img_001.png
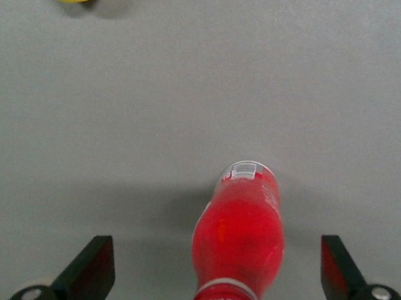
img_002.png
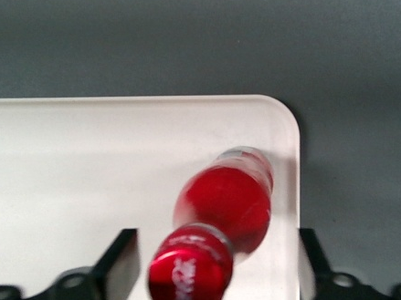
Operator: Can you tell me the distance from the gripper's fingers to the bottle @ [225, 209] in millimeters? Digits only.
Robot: 16
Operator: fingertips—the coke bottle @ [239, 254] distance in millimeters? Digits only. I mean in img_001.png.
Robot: 12
